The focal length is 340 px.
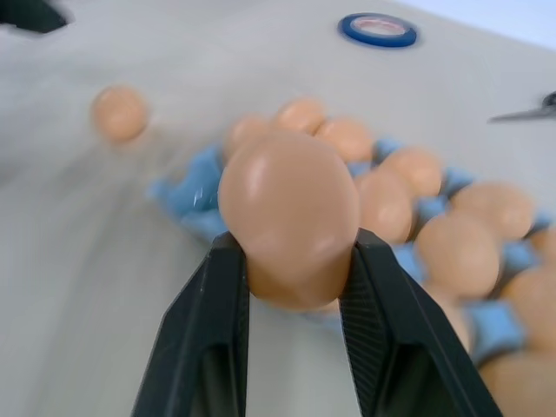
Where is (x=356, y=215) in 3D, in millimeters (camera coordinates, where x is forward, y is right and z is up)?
(84, 21, -2)

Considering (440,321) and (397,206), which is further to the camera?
(397,206)

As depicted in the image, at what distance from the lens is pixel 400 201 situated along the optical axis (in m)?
0.181

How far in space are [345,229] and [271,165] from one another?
2.3 cm

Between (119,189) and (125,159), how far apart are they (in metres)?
0.039

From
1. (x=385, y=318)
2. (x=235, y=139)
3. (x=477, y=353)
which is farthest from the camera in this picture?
(x=235, y=139)

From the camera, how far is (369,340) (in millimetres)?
66

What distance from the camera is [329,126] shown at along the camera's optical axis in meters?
0.235

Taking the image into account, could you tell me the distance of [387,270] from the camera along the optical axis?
0.230ft

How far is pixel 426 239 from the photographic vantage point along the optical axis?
0.560 feet

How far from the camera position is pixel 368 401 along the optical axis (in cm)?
6.8

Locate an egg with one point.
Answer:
(289,211)

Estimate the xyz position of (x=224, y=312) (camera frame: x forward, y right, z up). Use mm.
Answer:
(62, -9, -19)

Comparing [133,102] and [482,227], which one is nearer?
[482,227]

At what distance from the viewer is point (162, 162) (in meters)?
0.285

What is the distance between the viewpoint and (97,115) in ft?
0.882

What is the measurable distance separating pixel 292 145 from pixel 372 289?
0.040 m

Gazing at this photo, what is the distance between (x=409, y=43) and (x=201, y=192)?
439 mm
